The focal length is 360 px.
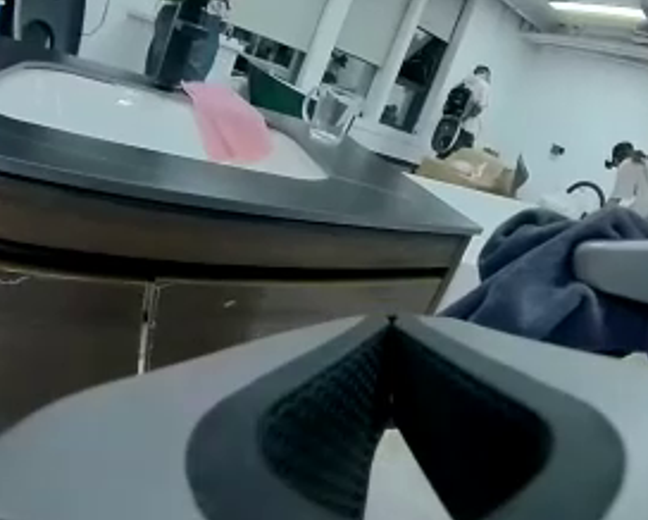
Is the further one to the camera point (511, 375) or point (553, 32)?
point (553, 32)

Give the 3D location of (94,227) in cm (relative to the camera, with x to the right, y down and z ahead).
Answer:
(-18.0, -1.6, 27.0)

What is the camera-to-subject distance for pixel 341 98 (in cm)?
60.9

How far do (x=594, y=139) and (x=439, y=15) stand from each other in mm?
2628

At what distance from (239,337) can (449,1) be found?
491.6cm

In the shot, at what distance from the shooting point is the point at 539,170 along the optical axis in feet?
14.365

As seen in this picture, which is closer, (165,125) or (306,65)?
(165,125)

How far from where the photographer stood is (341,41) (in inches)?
139.34

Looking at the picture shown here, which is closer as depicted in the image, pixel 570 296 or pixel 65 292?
pixel 570 296

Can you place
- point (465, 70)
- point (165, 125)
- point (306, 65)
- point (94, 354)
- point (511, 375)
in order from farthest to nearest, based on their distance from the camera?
1. point (465, 70)
2. point (306, 65)
3. point (165, 125)
4. point (94, 354)
5. point (511, 375)

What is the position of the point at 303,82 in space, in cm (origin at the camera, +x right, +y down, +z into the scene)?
(-26.8, -191.8, 363.8)

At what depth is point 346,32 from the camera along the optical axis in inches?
137.65

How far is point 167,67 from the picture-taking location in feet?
1.818

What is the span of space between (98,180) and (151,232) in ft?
0.195

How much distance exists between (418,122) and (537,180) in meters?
1.915

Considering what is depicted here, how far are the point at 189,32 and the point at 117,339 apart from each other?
1.561ft

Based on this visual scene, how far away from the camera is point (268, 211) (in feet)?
1.052

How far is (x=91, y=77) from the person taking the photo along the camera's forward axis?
0.497 m

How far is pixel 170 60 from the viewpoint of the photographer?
1.794 feet

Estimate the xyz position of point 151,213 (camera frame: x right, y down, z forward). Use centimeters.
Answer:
(-13.8, -3.1, 28.2)

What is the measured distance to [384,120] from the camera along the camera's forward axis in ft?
14.170

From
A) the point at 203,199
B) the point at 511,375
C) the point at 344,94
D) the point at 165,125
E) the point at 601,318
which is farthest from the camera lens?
the point at 344,94

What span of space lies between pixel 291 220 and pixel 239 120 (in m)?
0.351
